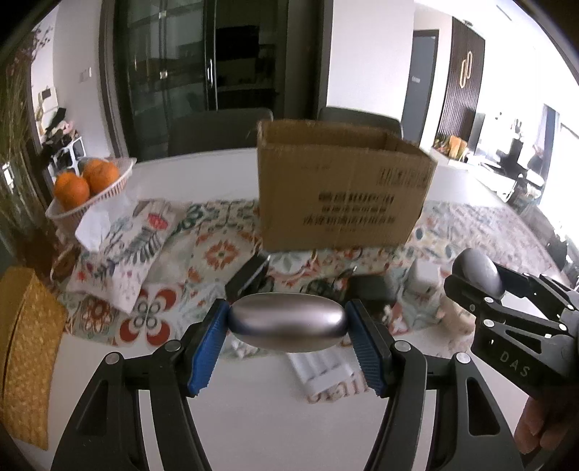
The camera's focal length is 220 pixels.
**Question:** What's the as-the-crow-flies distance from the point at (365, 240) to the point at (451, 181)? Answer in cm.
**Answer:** About 54.9 centimeters

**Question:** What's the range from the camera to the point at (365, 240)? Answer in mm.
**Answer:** About 307 millimeters

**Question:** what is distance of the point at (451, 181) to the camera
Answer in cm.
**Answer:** About 56.9 centimeters

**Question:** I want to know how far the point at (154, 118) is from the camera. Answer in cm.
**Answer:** About 120.8 centimeters

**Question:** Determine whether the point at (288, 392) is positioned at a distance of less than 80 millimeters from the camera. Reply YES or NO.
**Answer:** NO

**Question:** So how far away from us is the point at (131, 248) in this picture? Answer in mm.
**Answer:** About 240 millimeters

